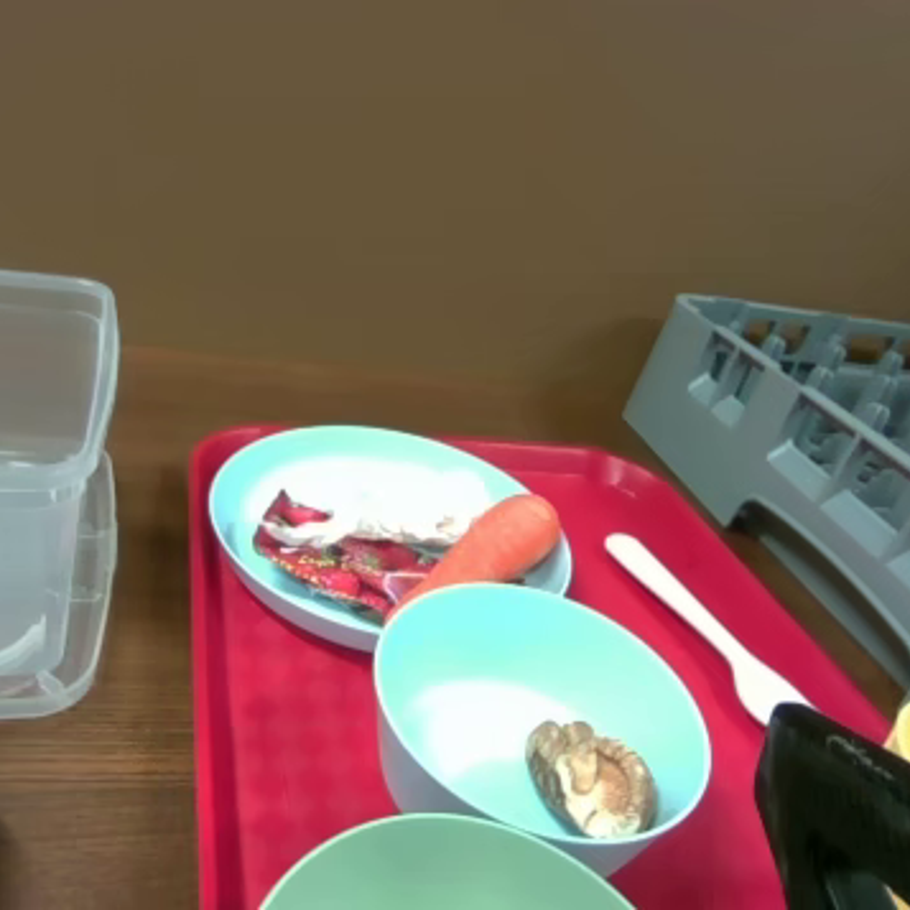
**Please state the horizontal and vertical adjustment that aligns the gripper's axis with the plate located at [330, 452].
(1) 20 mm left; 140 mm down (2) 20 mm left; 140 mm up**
1

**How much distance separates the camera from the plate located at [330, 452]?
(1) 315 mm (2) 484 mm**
2

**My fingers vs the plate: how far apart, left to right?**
20 mm left

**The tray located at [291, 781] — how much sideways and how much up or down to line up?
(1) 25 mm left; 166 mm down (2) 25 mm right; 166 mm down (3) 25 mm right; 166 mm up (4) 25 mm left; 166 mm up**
1

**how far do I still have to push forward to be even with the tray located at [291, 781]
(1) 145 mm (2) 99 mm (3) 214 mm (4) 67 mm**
1

